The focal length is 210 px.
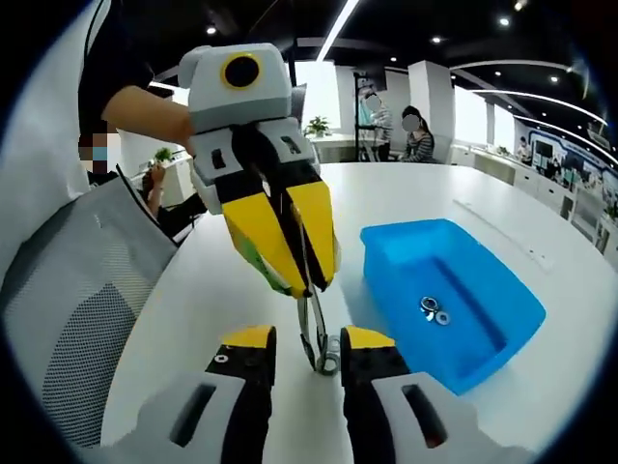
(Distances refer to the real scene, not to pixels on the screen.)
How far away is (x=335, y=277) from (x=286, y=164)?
14.1 centimetres

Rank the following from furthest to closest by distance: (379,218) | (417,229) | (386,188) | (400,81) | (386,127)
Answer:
1. (400,81)
2. (386,127)
3. (386,188)
4. (379,218)
5. (417,229)

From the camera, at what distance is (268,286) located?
0.677 ft

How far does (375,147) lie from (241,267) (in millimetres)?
2317

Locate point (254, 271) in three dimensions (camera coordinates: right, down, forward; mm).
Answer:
(-65, 41, 230)

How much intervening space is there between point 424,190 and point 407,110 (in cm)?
185.5

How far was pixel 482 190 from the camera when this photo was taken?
1.530 ft

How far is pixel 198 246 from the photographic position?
0.29 metres

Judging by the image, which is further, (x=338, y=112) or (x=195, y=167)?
(x=338, y=112)

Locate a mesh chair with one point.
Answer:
(78, 320)

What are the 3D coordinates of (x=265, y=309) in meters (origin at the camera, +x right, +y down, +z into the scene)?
(-0.042, 0.069, 0.179)

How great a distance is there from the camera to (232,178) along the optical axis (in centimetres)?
9.3

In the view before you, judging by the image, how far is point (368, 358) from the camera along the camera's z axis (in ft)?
0.23

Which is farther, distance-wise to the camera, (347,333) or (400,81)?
(400,81)

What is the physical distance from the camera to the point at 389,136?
6.789 ft

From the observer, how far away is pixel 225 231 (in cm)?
32.3

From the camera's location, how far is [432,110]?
9.659 feet

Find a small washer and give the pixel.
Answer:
(327,363)

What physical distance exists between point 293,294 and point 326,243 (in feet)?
0.08
